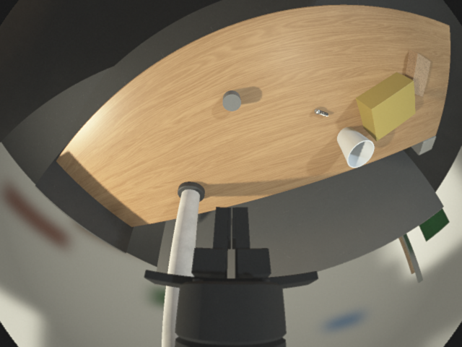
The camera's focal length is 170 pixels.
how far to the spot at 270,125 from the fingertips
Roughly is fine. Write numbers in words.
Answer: three hundred fourteen millimetres
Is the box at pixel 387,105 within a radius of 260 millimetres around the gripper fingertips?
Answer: no
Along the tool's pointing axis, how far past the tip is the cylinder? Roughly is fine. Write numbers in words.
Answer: two hundred sixty millimetres
